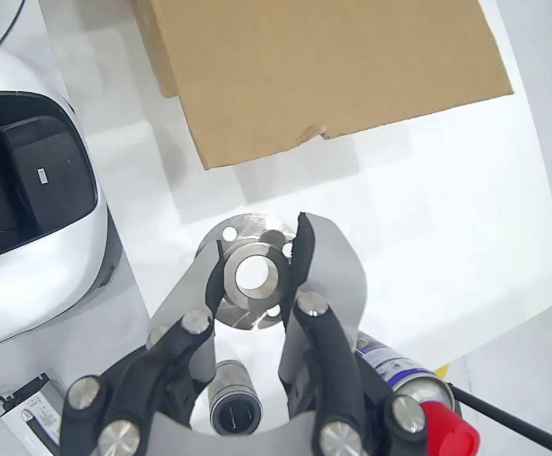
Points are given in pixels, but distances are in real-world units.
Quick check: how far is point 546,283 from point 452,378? Going straight from point 546,283 to point 452,378 covers 96.3 centimetres.
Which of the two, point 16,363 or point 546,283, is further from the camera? Given point 16,363 and point 546,283, the farther one from the lens is point 16,363.
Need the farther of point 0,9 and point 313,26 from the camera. Seen from the camera, of point 0,9 and point 313,26 the further one is point 0,9.
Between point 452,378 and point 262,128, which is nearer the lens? Of point 452,378 and point 262,128, the one nearer the lens is point 262,128.
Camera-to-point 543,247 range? Along the camera's viewing axis, point 543,247 is 47.2 centimetres out.
